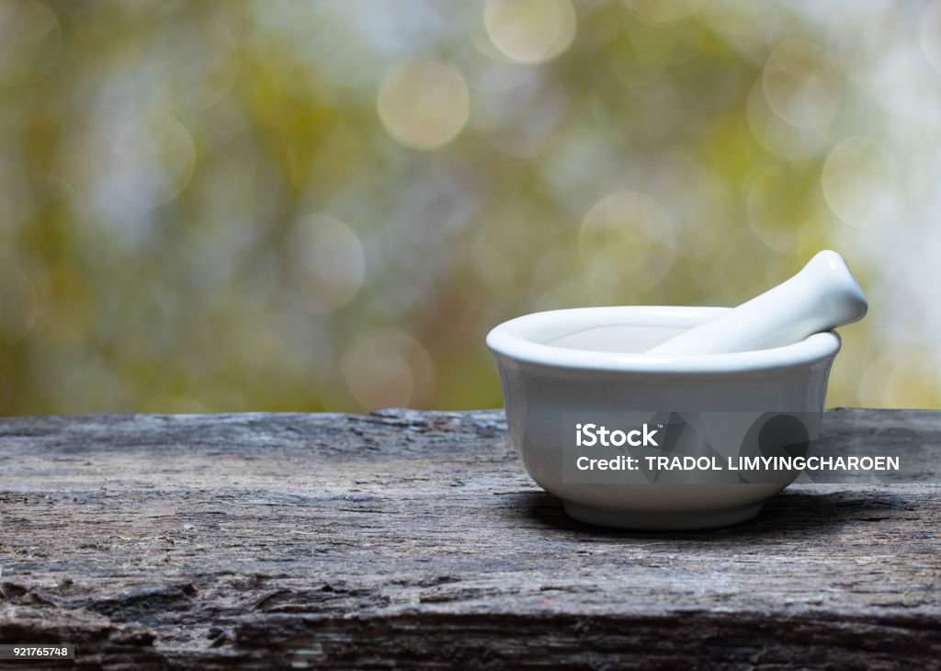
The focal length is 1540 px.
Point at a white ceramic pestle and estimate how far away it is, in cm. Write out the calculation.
Pixel: (780, 312)
Opposite edges: (647, 352), (857, 284)
Span in the image = sqrt((857 - 647)^2 + (352 - 284)^2) = 221 px
True span ≈ 6.8 cm
Distance from the camera = focal length * true span / span in the image = 1540 * 6.8 / 221 = 47.4 cm
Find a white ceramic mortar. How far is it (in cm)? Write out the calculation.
Pixel: (644, 382)
Opposite edges: (504, 391), (820, 419)
Span in the image = sqrt((820 - 504)^2 + (419 - 391)^2) = 317 px
True span ≈ 9.1 cm
Distance from the camera = focal length * true span / span in the image = 1540 * 9.1 / 317 = 44.2 cm
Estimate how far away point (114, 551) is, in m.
0.440
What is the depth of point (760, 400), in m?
0.435
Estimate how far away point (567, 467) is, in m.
0.444
